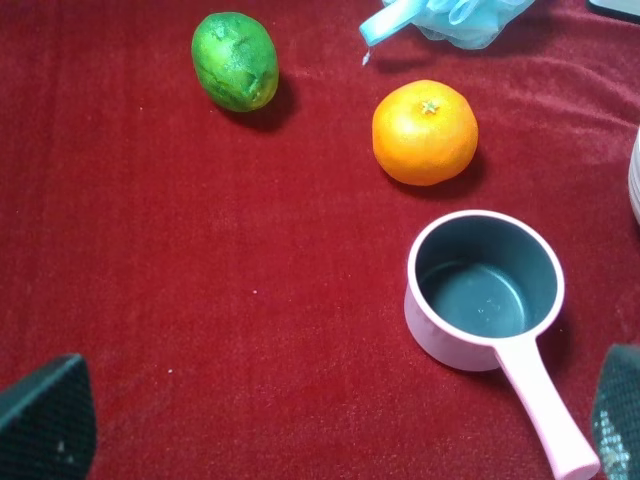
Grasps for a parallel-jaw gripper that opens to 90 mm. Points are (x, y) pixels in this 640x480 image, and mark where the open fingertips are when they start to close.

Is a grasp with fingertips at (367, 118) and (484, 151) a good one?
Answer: Yes

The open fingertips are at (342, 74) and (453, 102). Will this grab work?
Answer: No

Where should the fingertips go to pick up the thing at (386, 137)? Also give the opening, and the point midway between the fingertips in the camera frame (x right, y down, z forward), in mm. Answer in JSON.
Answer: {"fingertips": [[361, 129], [486, 152]], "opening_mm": 90, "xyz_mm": [70, -74, 436]}

